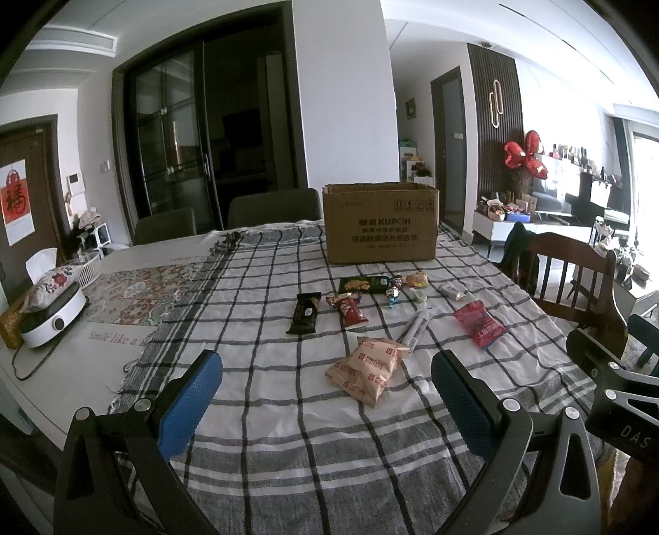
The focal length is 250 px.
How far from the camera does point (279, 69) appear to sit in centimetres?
123.1

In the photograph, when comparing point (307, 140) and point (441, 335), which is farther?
point (307, 140)

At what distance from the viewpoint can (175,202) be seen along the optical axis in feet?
5.451

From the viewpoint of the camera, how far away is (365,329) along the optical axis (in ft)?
1.113

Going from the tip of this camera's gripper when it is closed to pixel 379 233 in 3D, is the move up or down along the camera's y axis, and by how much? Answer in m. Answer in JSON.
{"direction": "up", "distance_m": 0.125}

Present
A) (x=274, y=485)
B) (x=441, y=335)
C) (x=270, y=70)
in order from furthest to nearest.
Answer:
1. (x=270, y=70)
2. (x=441, y=335)
3. (x=274, y=485)

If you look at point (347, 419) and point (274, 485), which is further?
point (347, 419)

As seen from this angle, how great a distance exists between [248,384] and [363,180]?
58.61 inches

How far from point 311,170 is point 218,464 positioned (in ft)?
5.114

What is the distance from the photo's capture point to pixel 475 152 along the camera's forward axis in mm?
2066

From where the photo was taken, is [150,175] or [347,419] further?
[150,175]

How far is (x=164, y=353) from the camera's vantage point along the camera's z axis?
0.311m

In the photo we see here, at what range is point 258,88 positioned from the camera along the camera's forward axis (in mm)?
1375

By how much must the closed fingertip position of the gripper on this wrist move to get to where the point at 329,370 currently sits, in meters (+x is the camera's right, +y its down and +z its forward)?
(0.003, 0.064, 0.134)

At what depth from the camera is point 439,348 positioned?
0.288m

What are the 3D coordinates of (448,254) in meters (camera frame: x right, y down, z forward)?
(0.279, -0.058, 0.531)

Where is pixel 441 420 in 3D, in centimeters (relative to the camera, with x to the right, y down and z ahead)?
(11.1, 13.6, 19.8)

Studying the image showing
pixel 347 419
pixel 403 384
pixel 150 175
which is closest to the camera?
pixel 347 419

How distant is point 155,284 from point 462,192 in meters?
3.160

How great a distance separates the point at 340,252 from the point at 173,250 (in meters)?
0.627

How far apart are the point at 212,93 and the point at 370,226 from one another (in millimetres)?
1736

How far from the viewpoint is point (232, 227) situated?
91.7 centimetres

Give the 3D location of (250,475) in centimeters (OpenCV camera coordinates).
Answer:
(-6.7, 17.0, 16.5)

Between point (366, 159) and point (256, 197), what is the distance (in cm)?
85.9

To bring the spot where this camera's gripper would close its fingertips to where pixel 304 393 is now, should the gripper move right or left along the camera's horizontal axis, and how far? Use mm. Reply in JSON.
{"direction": "left", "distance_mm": 23}

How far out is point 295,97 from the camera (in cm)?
125.1

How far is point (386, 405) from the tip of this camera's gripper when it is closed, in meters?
0.145
